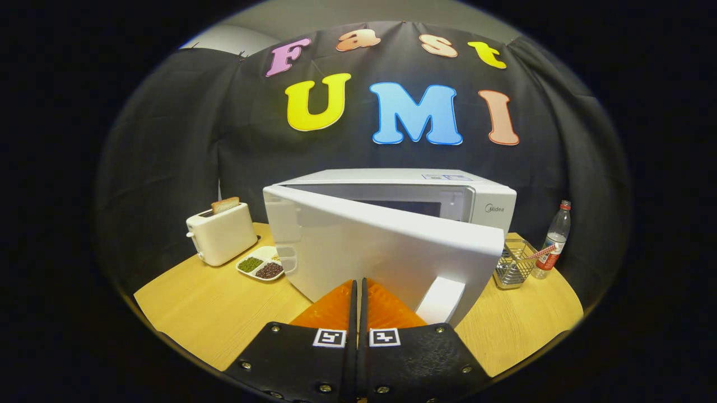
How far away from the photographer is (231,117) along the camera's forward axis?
2.131 ft

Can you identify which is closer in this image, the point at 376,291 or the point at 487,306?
the point at 376,291

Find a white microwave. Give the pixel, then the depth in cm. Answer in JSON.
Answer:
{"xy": [488, 205], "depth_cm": 20.0}

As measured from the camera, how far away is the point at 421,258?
0.11 metres

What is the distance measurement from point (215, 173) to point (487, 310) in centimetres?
119.0

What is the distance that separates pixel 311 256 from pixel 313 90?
78.3 cm

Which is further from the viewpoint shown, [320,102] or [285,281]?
[320,102]

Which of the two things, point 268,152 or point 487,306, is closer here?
point 487,306

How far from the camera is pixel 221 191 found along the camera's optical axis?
0.77m

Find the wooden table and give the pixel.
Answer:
(213, 313)

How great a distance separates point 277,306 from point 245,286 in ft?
0.43

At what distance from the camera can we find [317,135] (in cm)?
66.8

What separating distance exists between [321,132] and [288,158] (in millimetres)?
184

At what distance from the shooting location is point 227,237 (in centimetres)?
42.9

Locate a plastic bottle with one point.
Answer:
[553,240]

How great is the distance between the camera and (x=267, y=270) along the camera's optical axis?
40.6cm

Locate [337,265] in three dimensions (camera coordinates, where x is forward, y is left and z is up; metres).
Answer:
(0.175, 0.027, -0.065)

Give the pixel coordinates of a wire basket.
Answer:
(514, 264)

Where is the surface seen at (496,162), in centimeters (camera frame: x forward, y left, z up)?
(55.2, -50.8, 20.5)

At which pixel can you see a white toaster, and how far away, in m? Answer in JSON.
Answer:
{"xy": [222, 233], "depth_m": 0.406}

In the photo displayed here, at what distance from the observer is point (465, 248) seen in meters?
0.10

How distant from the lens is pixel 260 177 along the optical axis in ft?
2.41
